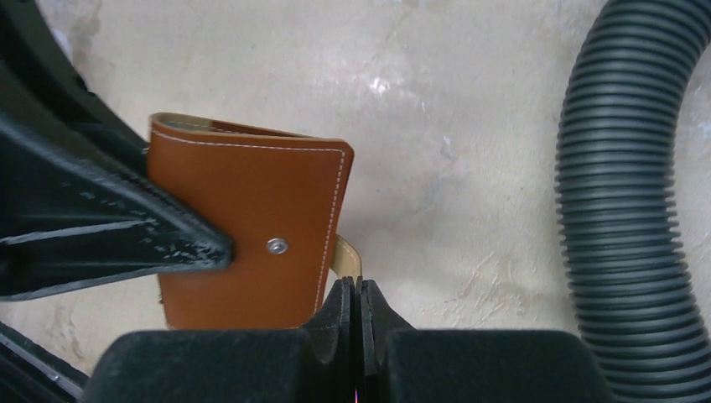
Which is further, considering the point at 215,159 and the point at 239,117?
the point at 239,117

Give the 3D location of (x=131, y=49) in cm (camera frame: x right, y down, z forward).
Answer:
(-21.6, -14.6, 33.6)

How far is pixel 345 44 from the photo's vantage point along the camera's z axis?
250 millimetres

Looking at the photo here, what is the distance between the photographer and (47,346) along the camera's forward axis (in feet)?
1.199

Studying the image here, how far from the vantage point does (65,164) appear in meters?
0.112

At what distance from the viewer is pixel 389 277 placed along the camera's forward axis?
0.756 ft

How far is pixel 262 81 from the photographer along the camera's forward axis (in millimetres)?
276

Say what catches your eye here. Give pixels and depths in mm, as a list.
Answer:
- black corrugated hose [629,210]: 150 mm
- tan snap strap [345,256]: 165 mm

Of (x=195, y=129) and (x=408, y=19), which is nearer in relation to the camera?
(x=195, y=129)

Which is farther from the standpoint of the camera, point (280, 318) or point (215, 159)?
point (280, 318)

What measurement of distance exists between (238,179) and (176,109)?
218mm

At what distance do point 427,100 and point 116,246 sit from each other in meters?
0.180

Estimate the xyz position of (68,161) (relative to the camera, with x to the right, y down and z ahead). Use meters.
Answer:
(-0.091, -0.014, 0.112)

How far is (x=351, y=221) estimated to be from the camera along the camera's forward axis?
242mm

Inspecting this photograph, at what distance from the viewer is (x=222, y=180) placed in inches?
5.38

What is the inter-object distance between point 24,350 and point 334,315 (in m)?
0.467

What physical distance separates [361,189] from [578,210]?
0.412 ft

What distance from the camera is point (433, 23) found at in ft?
0.743
